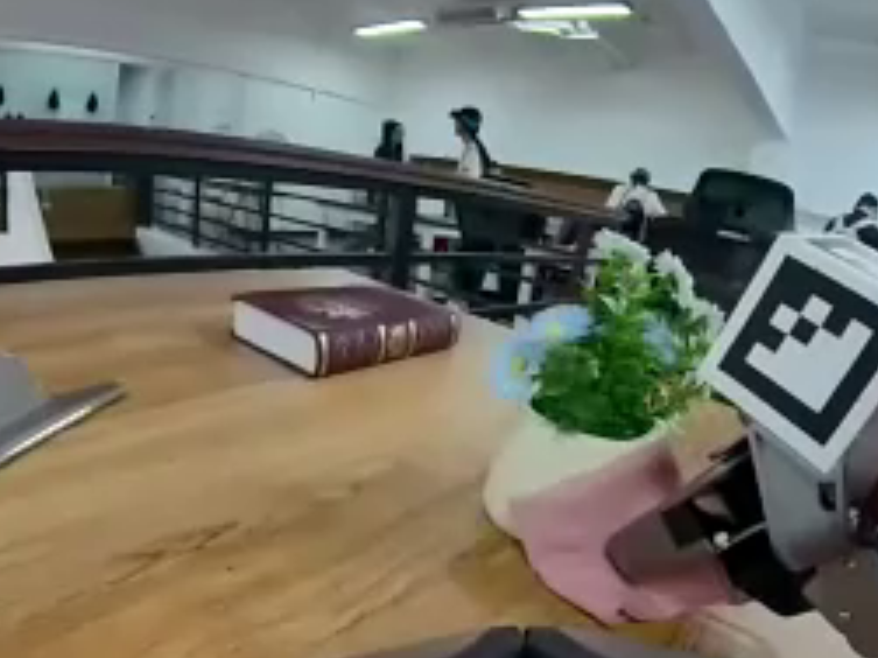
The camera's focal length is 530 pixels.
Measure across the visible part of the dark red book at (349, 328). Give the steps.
Real size ≈ 24.8 cm
Edge pixels: (236, 338), (456, 319)
Apparent size = √((456 − 236)² + (338 − 319)²) = 221 px
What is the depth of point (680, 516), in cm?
23.8
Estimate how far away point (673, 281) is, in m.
0.294
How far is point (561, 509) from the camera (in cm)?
28.5
